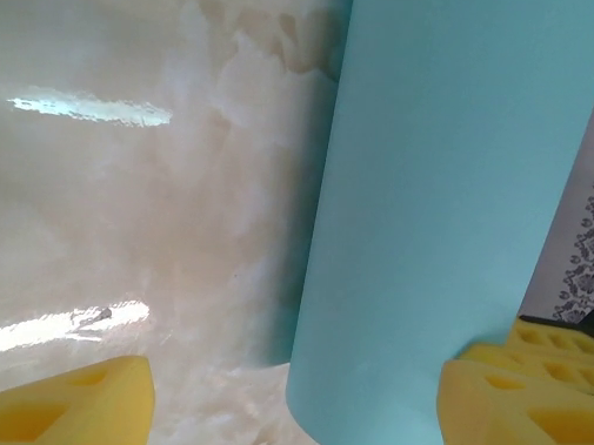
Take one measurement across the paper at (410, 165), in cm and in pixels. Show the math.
Physical size ≈ 8.2 cm
Edge pixels: (330, 138), (551, 215)
Size in the image = √((551 − 330)² + (215 − 138)²) = 234 px
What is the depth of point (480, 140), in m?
0.14
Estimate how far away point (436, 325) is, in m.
0.15
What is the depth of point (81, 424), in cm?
6.5
